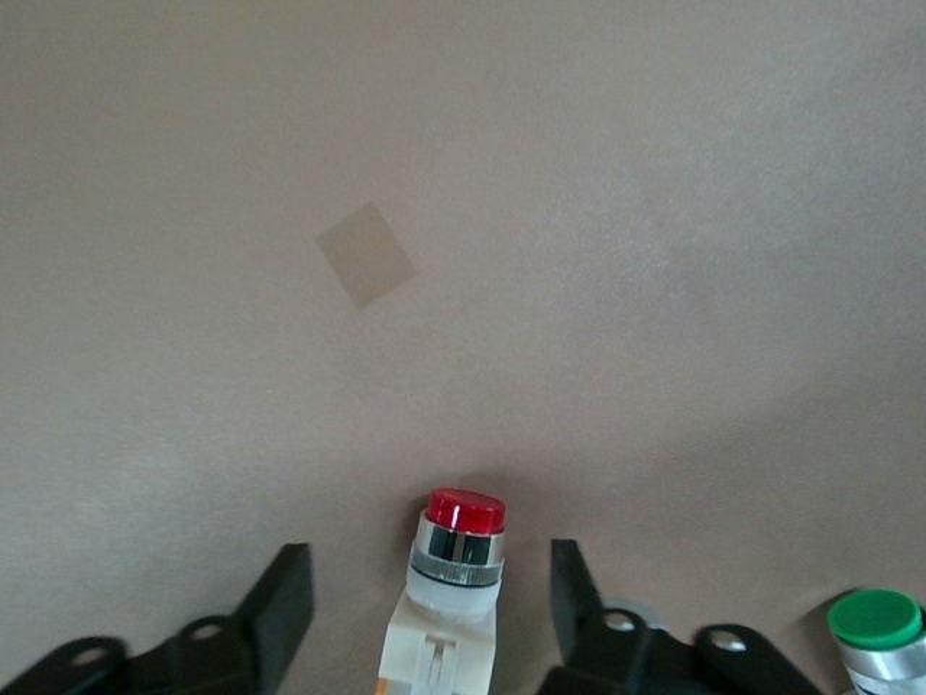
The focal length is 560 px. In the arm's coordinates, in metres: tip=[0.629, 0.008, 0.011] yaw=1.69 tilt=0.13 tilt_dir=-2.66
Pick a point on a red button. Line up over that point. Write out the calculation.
Red button: at (450, 594)
Spot straight below the gripper: (432, 565)
Offset right in the picture ≈ 0.005 m
Offset up in the picture ≈ -0.005 m
Picture right, in the arm's axes = (cos(yaw), sin(yaw)) = (cos(1.69), sin(1.69)) = (-0.119, 0.993)
Picture up, in the arm's axes = (-sin(yaw), cos(yaw)) = (-0.993, -0.119)
Move = offset right × picture right + offset up × picture up = 0.005 × (-0.119, 0.993) + (-0.005) × (-0.993, -0.119) = (0.004, 0.006) m
Goal = tip + move = (0.629, 0.008) + (0.004, 0.006) = (0.633, 0.014) m
Distance to move = √(0.004² + 0.006²) = 0.007 m
Lined up before the move (within 0.02 m)? 0.007 < 0.02, so yes
